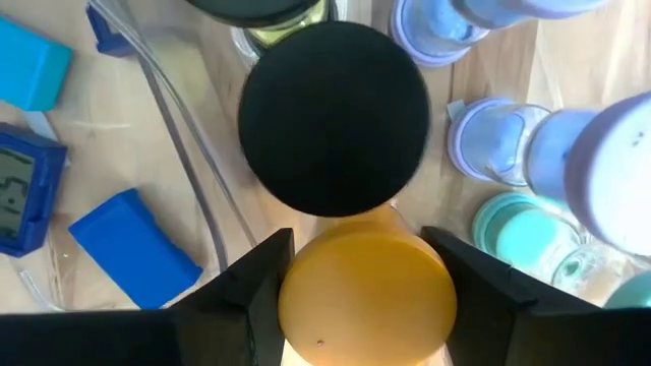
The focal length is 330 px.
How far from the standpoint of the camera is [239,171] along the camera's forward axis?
0.600 ft

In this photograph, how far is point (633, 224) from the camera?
87mm

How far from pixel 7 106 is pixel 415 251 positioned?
0.218 meters

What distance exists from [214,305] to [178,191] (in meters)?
0.142

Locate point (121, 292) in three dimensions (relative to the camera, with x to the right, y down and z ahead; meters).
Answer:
(-0.125, 0.065, 0.194)

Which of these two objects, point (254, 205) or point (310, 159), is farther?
point (254, 205)

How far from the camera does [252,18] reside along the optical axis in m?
0.074

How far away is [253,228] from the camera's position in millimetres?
190

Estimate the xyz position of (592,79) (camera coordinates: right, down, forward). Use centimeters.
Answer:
(14.4, -5.7, 18.0)

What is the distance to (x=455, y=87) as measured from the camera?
17.8cm

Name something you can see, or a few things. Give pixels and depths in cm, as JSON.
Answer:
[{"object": "orange cylinder", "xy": [367, 295], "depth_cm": 7.4}]

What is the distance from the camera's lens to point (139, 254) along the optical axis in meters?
0.171

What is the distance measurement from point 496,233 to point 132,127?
201 mm

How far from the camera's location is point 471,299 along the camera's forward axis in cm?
7.4

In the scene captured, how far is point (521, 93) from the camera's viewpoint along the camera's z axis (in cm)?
18.0

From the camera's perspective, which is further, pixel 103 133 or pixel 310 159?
pixel 103 133

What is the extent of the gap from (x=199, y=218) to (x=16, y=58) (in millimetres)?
110

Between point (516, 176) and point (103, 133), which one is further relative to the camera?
point (103, 133)
